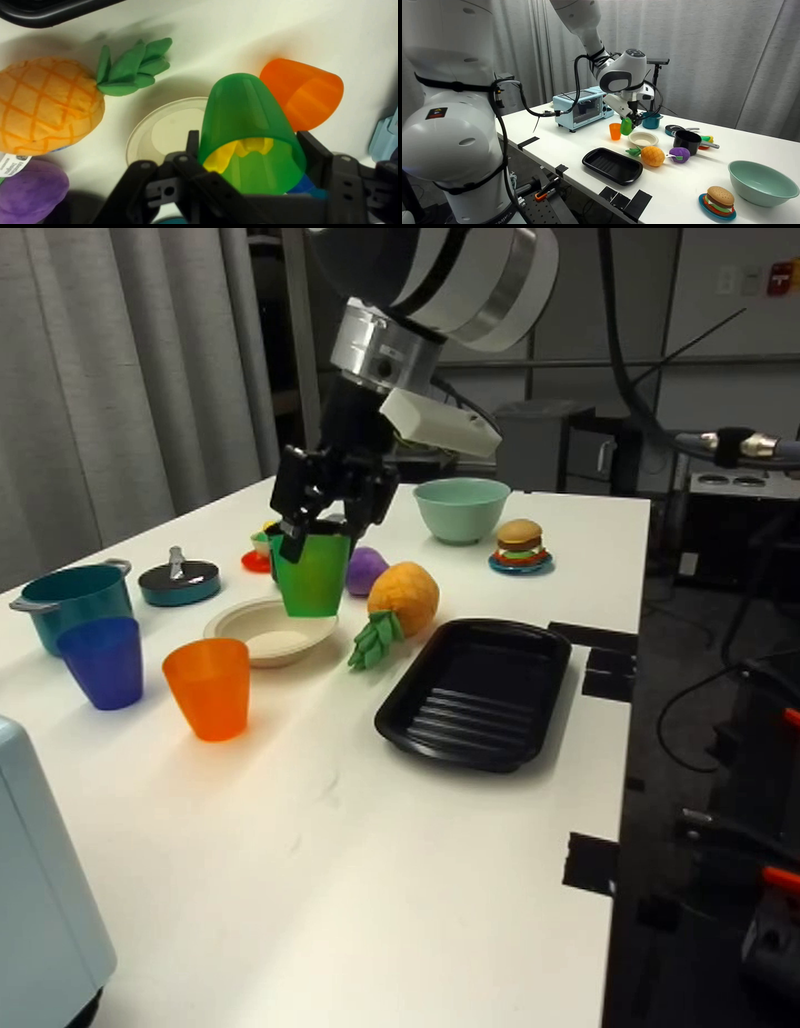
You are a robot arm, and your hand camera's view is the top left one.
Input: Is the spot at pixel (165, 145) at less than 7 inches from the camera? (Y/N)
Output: N.
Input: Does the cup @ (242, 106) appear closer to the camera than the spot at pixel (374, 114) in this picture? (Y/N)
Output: Y.
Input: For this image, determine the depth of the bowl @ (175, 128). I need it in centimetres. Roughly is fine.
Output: The camera is 33 centimetres from the bowl @ (175, 128).
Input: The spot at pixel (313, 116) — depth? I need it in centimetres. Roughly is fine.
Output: 29 centimetres, roughly.
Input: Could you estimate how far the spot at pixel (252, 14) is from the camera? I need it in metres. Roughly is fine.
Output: I'd say 0.27 metres.
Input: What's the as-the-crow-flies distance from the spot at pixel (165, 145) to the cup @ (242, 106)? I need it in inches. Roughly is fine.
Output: Roughly 8 inches in a straight line.
